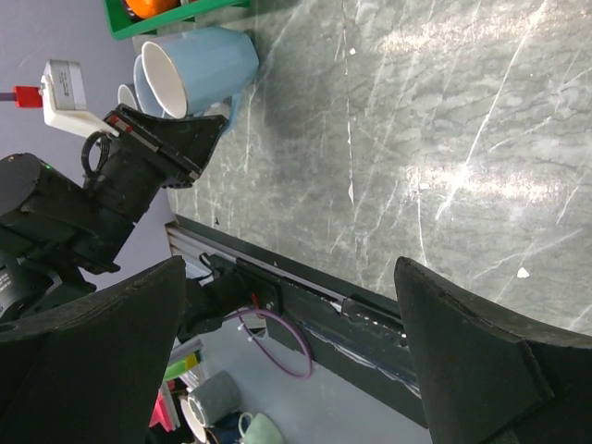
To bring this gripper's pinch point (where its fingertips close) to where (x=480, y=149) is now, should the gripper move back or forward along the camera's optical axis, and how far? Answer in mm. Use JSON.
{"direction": "forward", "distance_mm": 135}

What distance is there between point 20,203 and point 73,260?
0.084m

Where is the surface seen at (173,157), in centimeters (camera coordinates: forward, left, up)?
(36.1, 12.9, 6.2)

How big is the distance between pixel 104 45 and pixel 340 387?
719mm

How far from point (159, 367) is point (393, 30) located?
0.306 m

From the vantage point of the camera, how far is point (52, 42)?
2.018 feet

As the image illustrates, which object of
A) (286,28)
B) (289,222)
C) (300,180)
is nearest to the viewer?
(286,28)

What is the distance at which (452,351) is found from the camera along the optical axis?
0.092 metres

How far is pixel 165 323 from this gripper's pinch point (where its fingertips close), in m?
0.052

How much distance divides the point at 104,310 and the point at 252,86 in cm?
41.8

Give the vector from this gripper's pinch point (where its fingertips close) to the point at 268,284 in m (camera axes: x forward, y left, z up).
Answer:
(0.412, 0.047, -0.081)

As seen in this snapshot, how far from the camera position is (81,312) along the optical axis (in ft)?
0.286

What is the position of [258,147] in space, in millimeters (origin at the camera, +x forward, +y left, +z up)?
(490, 60, 98)

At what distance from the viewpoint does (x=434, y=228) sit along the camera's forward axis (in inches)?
13.18

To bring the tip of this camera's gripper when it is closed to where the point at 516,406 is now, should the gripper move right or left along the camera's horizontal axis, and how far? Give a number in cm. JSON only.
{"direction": "right", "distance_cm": 4.3}

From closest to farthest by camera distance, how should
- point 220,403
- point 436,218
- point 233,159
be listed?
point 436,218, point 233,159, point 220,403

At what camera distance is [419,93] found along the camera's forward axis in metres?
0.306

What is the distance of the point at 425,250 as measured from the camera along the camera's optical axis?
13.73 inches

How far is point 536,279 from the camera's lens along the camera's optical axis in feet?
0.930

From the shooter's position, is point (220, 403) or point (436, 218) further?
point (220, 403)

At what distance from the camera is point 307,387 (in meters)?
0.584

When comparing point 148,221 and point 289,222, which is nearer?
point 289,222

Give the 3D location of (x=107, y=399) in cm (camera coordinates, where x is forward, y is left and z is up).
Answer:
(9.0, 4.9, -4.5)

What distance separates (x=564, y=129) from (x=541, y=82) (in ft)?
0.116

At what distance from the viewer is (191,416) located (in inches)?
33.67

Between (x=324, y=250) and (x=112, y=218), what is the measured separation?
241 millimetres

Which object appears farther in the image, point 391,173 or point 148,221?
point 148,221
